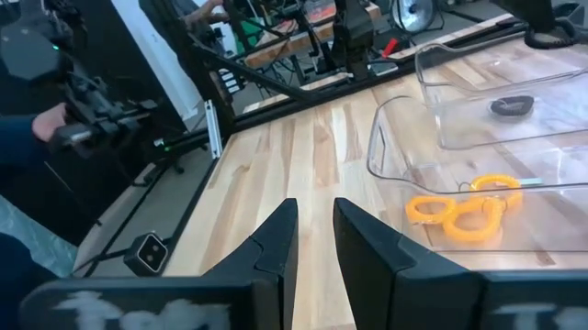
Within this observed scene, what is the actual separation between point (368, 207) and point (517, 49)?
1.600 feet

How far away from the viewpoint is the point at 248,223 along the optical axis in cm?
45.5

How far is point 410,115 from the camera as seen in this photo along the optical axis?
1.742 ft

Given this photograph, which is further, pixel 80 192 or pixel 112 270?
pixel 80 192

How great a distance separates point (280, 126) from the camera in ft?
2.356

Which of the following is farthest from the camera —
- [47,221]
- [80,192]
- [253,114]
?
[80,192]

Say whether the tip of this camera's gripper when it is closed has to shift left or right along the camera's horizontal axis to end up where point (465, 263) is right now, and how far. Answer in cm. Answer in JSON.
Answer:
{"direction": "right", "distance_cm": 15.2}

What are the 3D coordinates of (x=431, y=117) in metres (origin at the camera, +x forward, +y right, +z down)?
(0.503, 0.235, -0.077)

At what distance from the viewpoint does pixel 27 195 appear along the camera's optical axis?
2.118 metres

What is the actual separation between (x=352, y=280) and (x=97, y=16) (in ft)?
11.595

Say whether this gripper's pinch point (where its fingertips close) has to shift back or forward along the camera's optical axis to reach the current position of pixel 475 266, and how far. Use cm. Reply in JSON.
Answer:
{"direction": "forward", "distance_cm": 16.4}

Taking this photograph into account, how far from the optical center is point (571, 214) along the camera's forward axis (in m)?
0.278

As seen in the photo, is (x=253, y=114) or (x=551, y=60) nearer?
(x=551, y=60)

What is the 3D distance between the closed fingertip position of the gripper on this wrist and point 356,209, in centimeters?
1.8

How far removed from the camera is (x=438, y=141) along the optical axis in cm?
44.2

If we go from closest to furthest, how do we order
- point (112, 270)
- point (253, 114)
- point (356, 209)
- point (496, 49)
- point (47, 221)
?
point (356, 209), point (496, 49), point (253, 114), point (112, 270), point (47, 221)

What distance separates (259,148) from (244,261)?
601mm

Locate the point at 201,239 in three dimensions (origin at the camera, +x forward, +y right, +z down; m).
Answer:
(0.464, -0.141, 0.119)

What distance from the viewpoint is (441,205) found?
1.090 ft

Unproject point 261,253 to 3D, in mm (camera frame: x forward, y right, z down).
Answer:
(65, -7, 20)

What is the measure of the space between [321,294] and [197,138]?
0.638 metres

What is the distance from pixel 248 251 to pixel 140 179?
3484mm

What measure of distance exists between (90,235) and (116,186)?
0.542 m

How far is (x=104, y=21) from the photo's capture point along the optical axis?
280.9cm

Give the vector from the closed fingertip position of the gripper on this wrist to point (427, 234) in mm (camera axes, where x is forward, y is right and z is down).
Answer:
(208, 134, 57)

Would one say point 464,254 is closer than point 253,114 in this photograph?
Yes

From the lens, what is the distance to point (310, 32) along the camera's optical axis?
1597 mm
